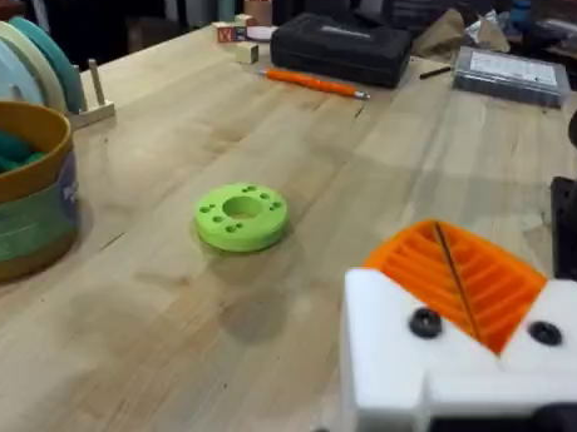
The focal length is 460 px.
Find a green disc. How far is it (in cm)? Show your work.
Location: (242, 210)
Opposite edges: (195, 217), (287, 217)
Size in the image = 287 − 195 = 92 px
Real size ≈ 8.4 cm
Depth = focal length × real size ÷ size in the image = 460 × 8.4 ÷ 92 = 42.0 cm
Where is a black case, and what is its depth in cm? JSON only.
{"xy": [325, 48], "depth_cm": 76.7}
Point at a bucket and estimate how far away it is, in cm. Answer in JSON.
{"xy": [1, 217], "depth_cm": 31.9}
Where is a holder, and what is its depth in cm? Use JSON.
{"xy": [102, 112], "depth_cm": 58.3}
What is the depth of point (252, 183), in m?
0.50
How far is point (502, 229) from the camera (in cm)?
48.0
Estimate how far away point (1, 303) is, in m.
0.34
